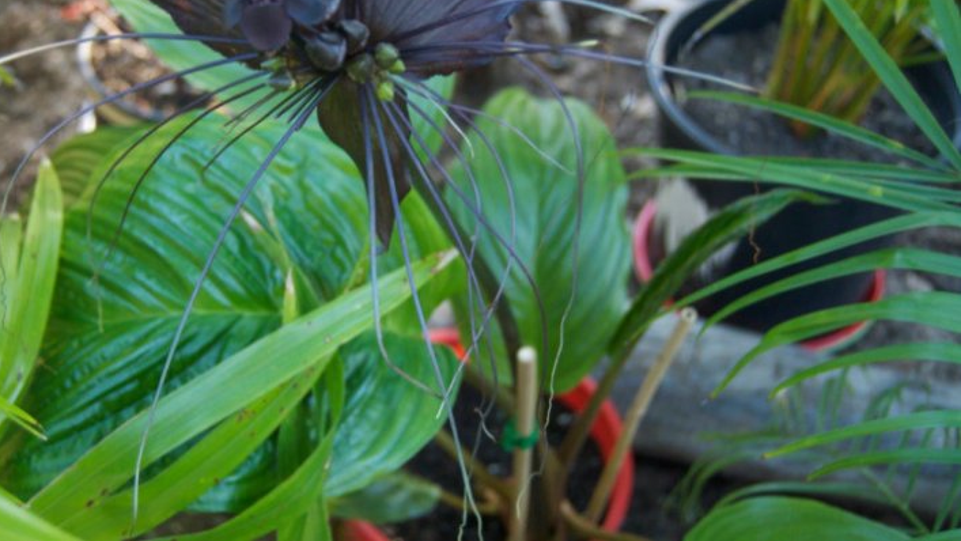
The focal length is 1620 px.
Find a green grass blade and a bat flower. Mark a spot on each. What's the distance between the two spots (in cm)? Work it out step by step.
Green grass blade: at (226, 392), depth ≈ 87.4 cm
Bat flower: at (359, 16), depth ≈ 82.4 cm
Gap in the image plane ≈ 21.0 cm
Depth gap = 87.4 - 82.4 = 5.0 cm
Distance = √(gap in the image plane² + depth gap²) = √(21.0² + 5.0²) = 21.6 cm
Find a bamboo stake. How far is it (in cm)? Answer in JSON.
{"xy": [639, 415], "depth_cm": 117.8}
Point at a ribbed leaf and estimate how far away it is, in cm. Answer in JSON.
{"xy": [219, 333], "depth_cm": 107.5}
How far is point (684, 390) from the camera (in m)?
1.45
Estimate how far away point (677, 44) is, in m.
1.58
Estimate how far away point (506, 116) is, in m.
1.32
